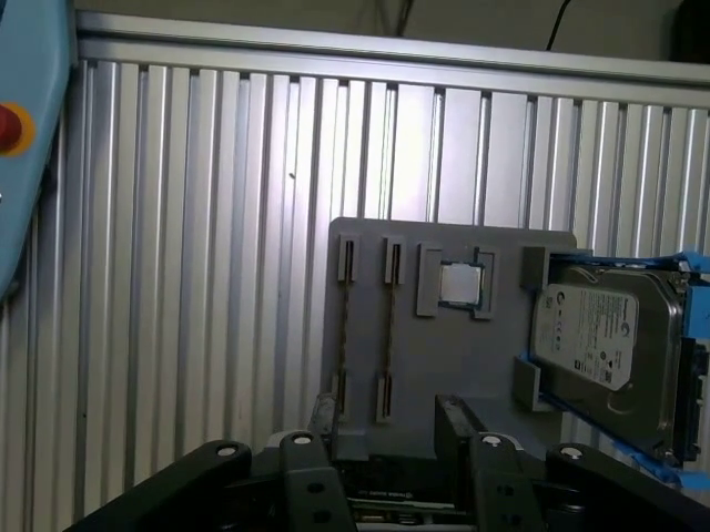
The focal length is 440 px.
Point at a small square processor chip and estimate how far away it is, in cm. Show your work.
Position in the image: (460, 285)
Edges: (460, 306), (462, 264)
Apparent size = √((462 - 460)² + (306 - 264)²) = 42 px
Real size ≈ 3.4 cm
Distance from the camera = focal length · real size / apparent size = 440 · 3.4 / 42 = 35.6 cm
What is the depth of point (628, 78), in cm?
36.6
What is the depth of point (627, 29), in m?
0.38
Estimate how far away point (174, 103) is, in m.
0.35
